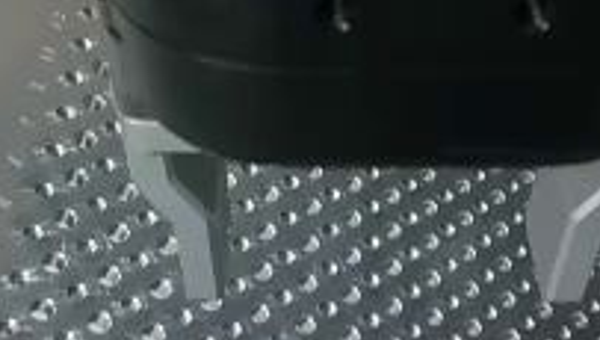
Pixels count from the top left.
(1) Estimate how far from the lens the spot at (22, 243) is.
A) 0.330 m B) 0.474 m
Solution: A) 0.330 m
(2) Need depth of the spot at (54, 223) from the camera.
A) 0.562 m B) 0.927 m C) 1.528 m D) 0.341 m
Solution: D) 0.341 m
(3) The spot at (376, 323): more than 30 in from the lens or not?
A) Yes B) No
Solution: B) No
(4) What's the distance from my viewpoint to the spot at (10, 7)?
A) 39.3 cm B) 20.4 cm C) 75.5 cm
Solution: A) 39.3 cm
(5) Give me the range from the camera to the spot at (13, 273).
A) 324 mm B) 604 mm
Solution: A) 324 mm
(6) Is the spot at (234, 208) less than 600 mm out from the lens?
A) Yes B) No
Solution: A) Yes
